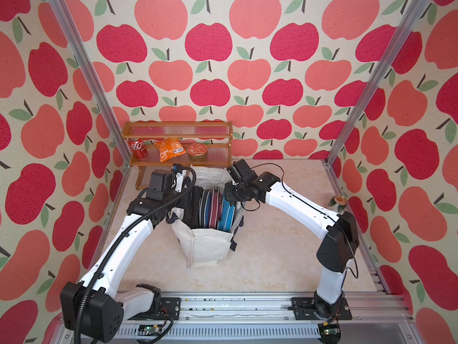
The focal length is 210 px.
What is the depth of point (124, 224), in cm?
50.4
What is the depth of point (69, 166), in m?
0.769
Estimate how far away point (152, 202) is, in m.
0.550
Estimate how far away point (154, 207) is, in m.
0.540
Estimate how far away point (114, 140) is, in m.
1.123
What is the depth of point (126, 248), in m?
0.461
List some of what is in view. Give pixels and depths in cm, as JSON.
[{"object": "red soda can", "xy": [138, 147], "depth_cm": 96.1}, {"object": "round gold red tin", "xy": [196, 152], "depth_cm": 100.6}, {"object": "orange snack bag", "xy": [169, 148], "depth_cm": 100.6}]
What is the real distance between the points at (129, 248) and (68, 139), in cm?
55.5
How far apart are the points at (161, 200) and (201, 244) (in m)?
0.245
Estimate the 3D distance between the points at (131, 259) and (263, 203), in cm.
37.3
